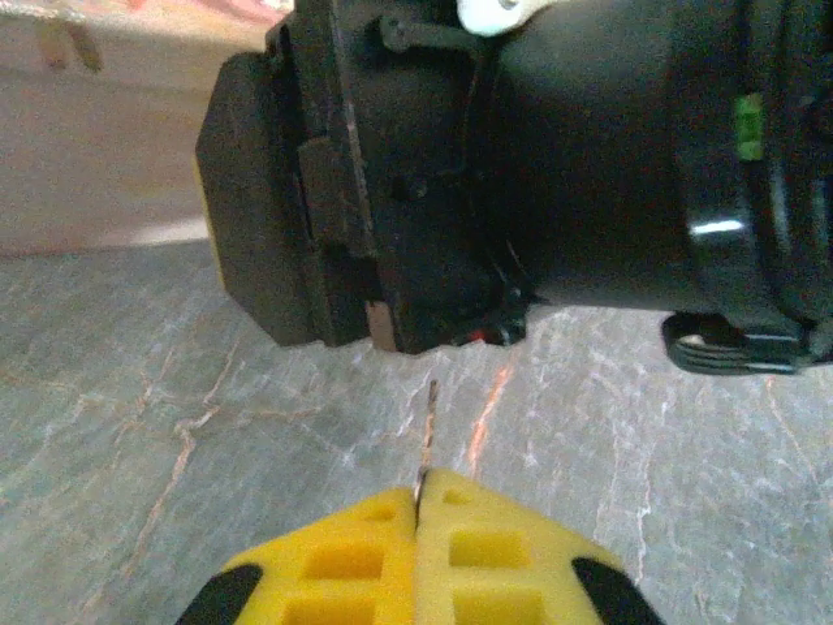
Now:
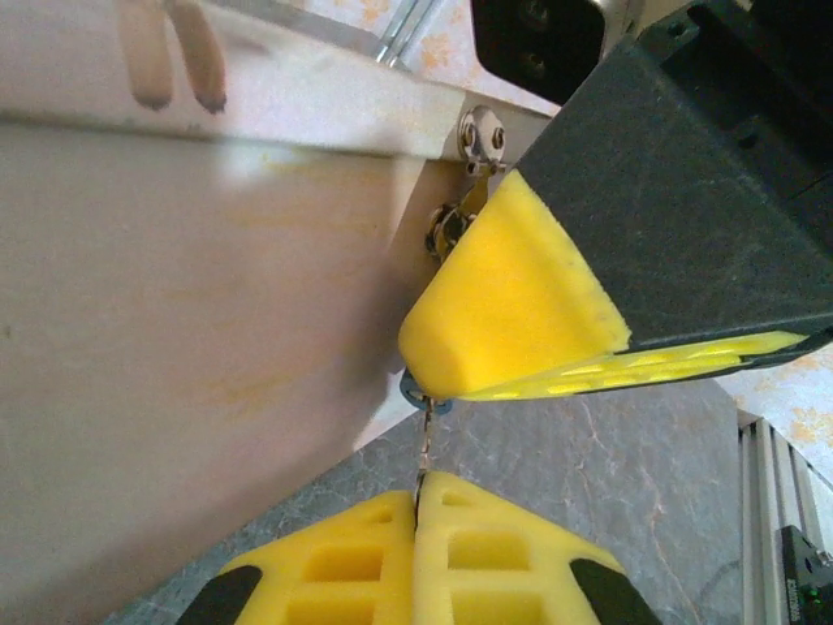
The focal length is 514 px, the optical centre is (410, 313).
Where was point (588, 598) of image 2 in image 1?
on the gripper
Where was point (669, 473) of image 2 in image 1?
hidden
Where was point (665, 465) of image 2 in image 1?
hidden
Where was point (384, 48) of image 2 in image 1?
out of view
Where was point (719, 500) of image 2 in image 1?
out of view
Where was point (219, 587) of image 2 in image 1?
on the gripper
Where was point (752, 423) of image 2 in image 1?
out of view
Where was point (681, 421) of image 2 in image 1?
hidden
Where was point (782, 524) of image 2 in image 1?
out of view
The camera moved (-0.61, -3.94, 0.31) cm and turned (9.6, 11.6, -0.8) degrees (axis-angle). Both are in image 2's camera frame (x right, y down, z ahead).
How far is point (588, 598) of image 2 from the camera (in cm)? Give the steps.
Same point in image 1: it moves with the camera, so can't triangulate
Depth ≈ 5.5 cm
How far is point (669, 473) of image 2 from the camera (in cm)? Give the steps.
Same point in image 1: hidden, so can't triangulate
Depth ≈ 40.4 cm
